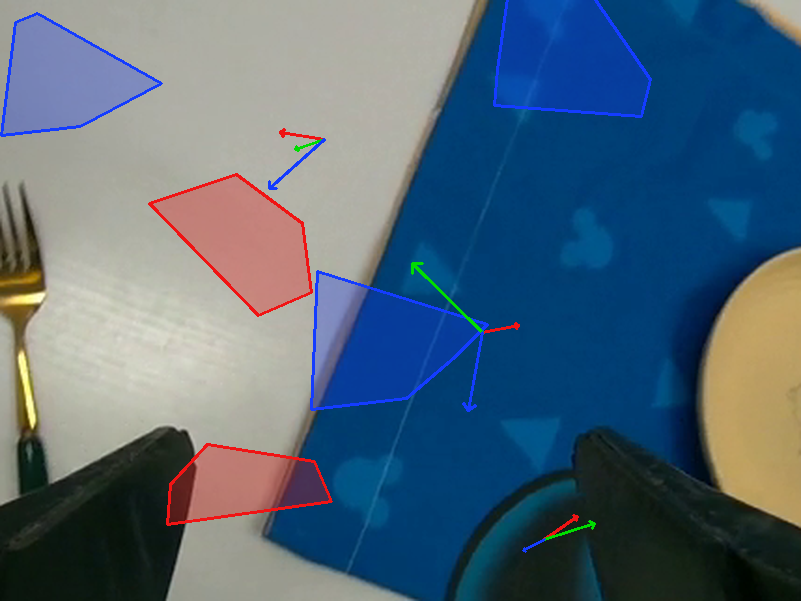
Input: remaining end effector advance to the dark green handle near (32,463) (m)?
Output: Approximately 0.08 m.
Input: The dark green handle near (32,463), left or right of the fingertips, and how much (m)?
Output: 0.15 m left, approximately.
